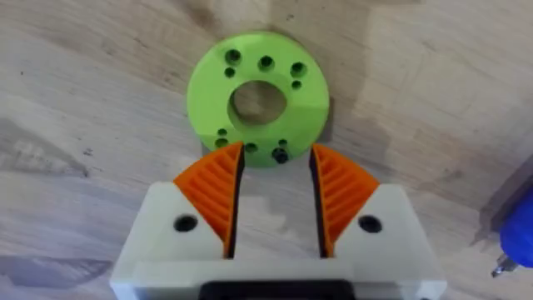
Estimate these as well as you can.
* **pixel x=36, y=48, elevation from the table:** 0.0 inches
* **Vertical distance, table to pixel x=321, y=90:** 0.8 inches
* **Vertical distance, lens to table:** 7.8 inches
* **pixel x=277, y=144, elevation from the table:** 0.7 inches
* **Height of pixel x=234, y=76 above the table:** 0.8 inches
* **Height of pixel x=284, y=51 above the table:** 0.8 inches
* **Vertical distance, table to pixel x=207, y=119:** 0.8 inches
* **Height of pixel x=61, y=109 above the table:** 0.0 inches
